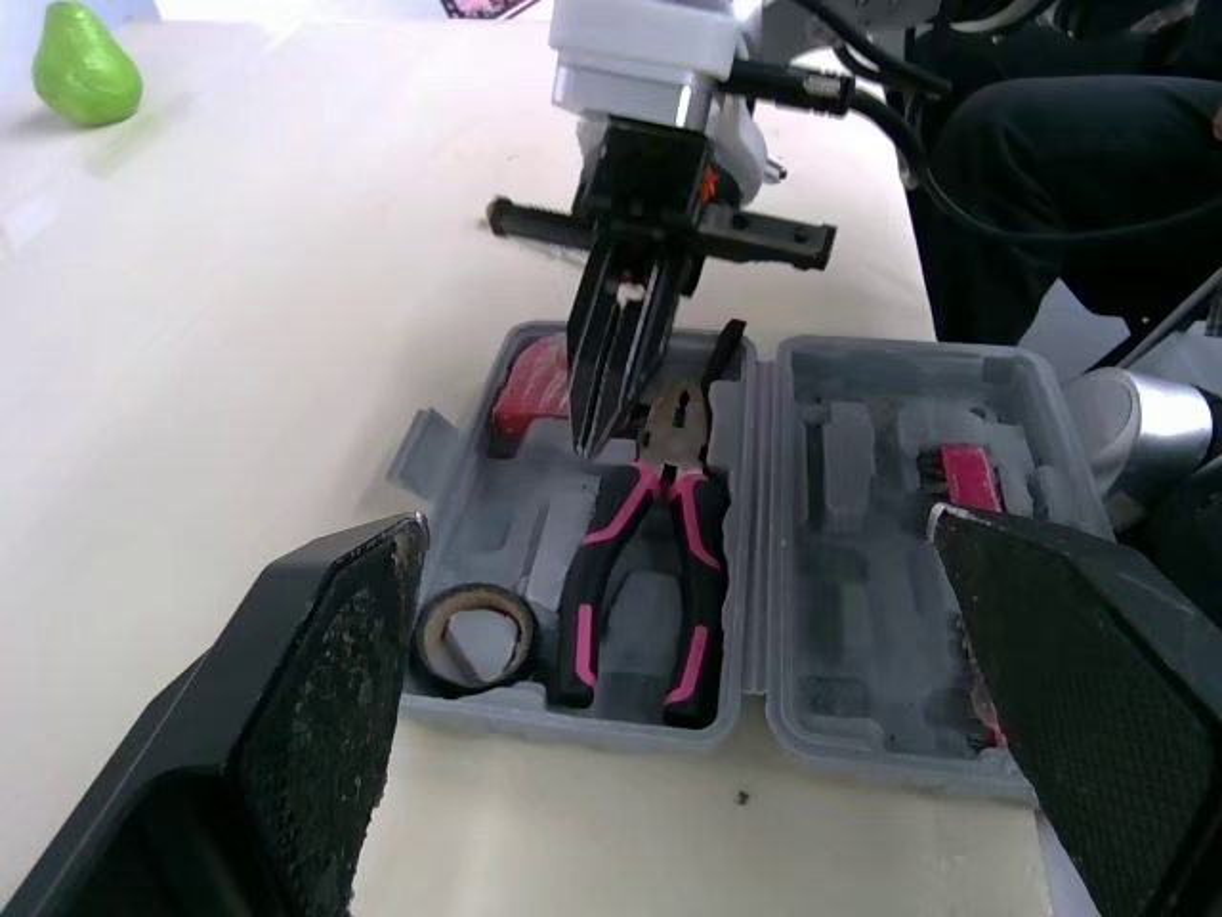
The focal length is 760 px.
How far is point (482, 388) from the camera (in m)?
0.34
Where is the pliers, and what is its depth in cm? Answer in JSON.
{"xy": [669, 467], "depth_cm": 29.3}
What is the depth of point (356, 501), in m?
0.31
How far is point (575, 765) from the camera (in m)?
0.22
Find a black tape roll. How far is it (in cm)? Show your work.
Pixel: (472, 597)
Opposite edges: (473, 583), (473, 694)
Size in the image = 694 - 583 = 111 px
Actual size ≈ 3.6 cm
Distance from the camera = focal length · actual size / size in the image = 760 · 3.6 / 111 = 24.6 cm
